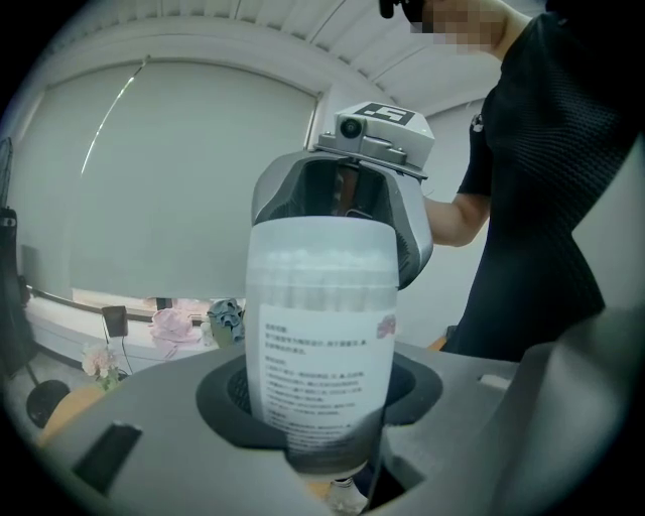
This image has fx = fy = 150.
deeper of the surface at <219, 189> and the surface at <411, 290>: the surface at <411, 290>
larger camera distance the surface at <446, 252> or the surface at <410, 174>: the surface at <446, 252>
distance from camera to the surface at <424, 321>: 120.6 cm
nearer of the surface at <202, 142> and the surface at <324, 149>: the surface at <324, 149>
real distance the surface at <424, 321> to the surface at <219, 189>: 200.0 cm
